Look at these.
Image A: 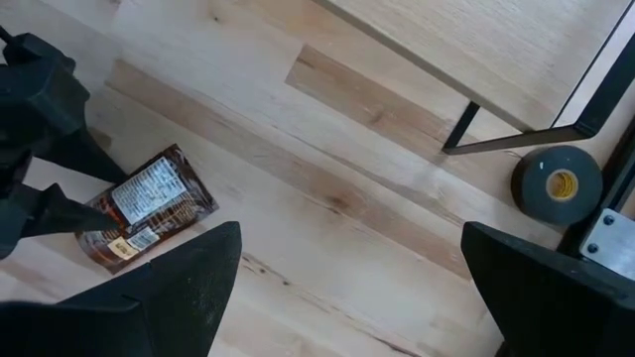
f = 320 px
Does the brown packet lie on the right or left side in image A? left
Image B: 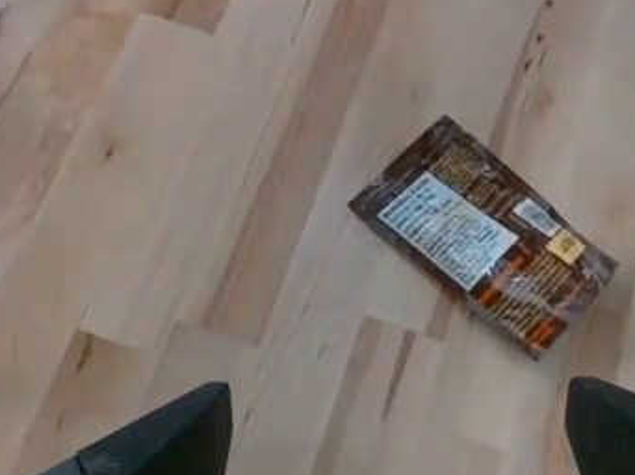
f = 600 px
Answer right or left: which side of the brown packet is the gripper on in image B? left
